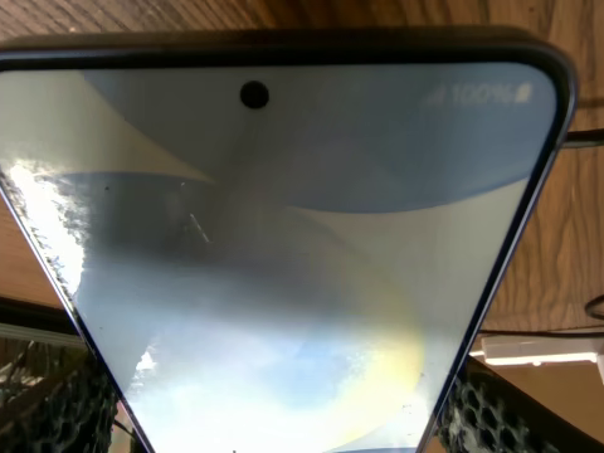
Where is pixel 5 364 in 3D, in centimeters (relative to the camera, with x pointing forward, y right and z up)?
(104.5, -78.7, -36.6)

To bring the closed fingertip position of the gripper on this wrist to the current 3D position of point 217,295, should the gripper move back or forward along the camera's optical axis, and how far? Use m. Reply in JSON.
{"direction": "back", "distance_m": 0.026}

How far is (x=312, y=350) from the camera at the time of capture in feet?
0.26

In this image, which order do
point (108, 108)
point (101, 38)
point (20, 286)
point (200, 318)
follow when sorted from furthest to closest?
point (20, 286) > point (101, 38) > point (200, 318) > point (108, 108)

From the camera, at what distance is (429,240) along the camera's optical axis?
2.52 inches

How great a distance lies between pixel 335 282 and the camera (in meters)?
0.07

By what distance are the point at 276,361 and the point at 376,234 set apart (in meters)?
0.04

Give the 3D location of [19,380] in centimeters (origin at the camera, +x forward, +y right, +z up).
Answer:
(107.3, -76.8, -42.0)

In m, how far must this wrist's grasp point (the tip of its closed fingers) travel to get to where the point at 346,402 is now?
0.02

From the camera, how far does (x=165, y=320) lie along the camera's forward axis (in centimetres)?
7.3

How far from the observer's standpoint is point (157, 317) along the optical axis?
0.07 meters

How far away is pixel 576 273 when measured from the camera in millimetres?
256

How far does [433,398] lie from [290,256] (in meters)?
0.05

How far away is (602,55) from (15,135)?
12.5cm

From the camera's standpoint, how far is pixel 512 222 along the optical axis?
6.2 cm

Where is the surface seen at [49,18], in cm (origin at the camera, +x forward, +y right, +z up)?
(8.9, -5.7, 4.7)

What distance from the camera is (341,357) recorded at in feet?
0.26

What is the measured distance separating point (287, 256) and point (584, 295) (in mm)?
313

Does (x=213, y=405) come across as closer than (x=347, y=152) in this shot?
No

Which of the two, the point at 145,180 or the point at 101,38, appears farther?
the point at 101,38

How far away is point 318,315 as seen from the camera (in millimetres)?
73

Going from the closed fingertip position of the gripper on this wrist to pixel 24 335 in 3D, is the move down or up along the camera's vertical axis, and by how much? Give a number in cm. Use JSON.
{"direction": "down", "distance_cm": 5.6}

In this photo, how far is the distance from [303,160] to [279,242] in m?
0.01

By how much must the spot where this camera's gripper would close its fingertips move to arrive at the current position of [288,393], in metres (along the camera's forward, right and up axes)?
(-0.008, 0.002, -0.002)

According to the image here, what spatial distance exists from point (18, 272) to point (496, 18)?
28.0cm

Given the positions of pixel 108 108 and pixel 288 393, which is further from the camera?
pixel 288 393

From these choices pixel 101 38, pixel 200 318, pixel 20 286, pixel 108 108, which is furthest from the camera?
pixel 20 286
